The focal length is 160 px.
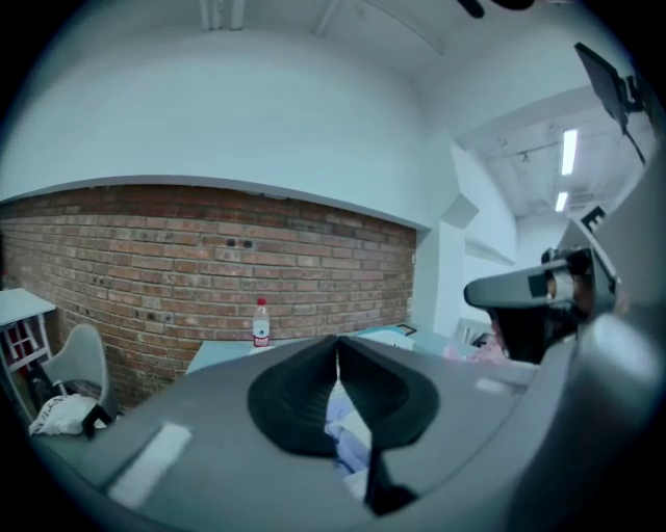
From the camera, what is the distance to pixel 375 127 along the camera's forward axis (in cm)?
76.6

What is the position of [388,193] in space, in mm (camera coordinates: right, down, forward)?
(291, -356, 787)

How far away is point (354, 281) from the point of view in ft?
2.79

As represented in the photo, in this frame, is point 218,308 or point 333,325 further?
point 333,325

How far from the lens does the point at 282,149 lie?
21.84 inches

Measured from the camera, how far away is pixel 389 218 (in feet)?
2.79

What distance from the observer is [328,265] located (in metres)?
0.79

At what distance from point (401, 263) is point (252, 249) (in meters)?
0.89

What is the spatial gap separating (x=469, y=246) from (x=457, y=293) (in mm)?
918

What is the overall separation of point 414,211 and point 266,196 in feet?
2.72

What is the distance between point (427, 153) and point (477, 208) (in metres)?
0.56

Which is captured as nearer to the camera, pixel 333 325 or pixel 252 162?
pixel 252 162

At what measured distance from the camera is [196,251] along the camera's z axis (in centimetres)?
53.3

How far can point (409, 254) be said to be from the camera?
1045 millimetres

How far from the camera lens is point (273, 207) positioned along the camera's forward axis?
671 millimetres

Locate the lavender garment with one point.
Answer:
(349,430)

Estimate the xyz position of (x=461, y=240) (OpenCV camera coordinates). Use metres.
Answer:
(0.998, -0.150, 1.037)

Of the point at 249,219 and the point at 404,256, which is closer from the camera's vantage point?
the point at 249,219
